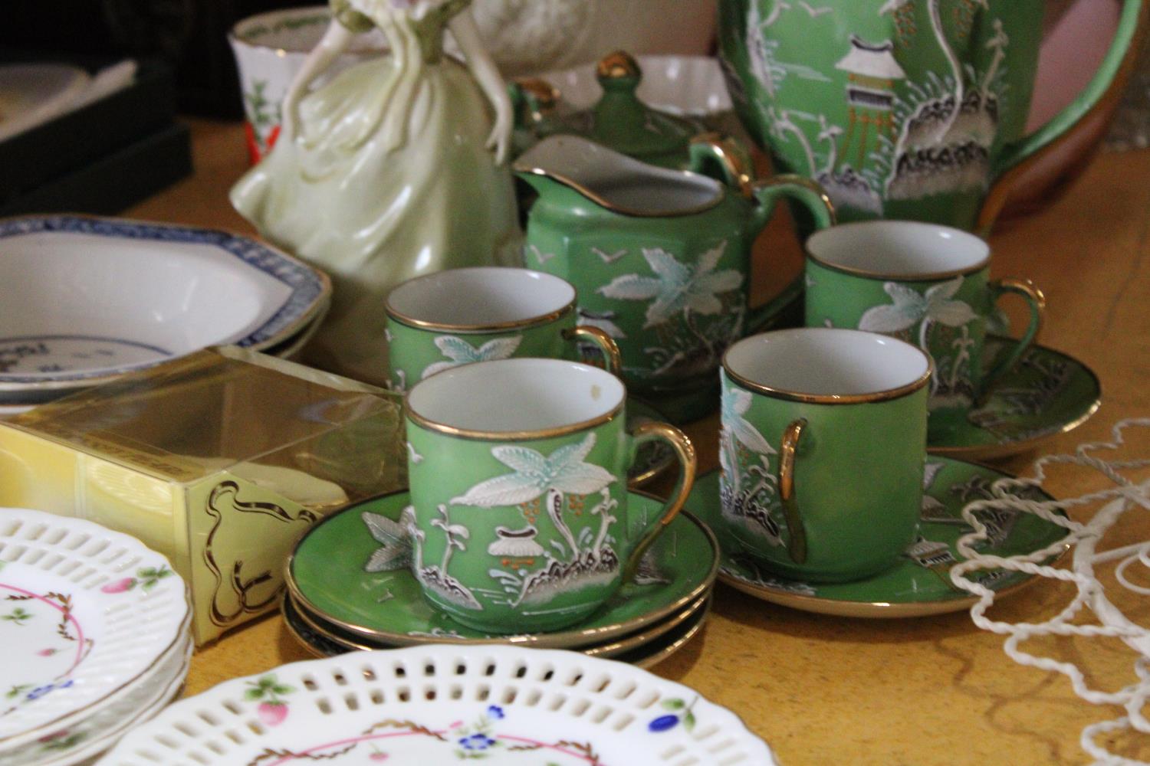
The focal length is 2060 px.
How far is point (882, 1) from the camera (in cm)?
68.0
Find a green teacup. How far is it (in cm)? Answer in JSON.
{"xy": [527, 492], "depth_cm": 51.9}
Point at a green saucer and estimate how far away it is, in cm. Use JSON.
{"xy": [420, 623], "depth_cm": 54.1}
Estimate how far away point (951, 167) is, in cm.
71.2
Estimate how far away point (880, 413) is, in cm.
54.9
